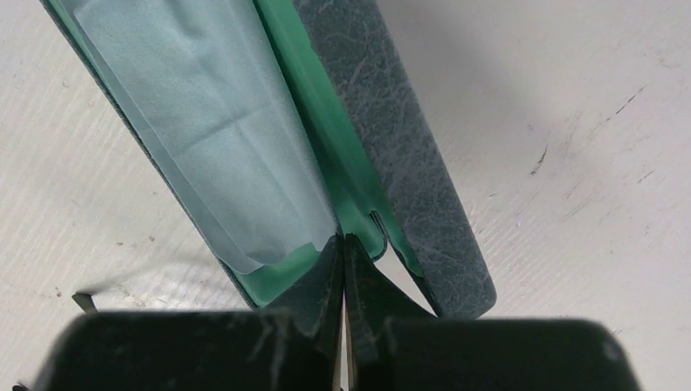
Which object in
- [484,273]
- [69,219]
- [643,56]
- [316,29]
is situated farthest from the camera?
[69,219]

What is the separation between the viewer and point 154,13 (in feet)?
0.386

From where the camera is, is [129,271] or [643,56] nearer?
[643,56]

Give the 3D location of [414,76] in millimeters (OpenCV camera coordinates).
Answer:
(28, -49, 160)

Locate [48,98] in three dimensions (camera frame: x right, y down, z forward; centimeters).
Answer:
(-12.9, -4.2, 16.6)

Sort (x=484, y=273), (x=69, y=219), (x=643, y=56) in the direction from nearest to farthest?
(x=484, y=273), (x=643, y=56), (x=69, y=219)

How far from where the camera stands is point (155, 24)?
0.120 meters

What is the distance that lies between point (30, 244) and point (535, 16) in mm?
253

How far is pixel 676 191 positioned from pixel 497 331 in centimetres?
20.2

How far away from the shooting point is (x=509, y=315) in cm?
19.8

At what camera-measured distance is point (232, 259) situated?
6.18 inches

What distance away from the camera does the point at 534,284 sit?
0.632 ft

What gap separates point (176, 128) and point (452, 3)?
115 millimetres

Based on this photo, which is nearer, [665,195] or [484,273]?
[484,273]

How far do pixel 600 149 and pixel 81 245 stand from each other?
9.76 inches

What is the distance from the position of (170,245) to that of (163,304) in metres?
0.035

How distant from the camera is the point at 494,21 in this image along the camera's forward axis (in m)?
0.153

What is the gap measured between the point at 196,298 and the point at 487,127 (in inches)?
6.45

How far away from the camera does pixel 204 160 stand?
5.50 inches

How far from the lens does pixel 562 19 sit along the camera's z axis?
0.502ft

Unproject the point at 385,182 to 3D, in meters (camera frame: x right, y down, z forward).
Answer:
(0.012, -0.004, 0.120)

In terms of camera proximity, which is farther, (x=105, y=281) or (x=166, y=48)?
(x=105, y=281)

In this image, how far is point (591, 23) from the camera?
0.503 feet
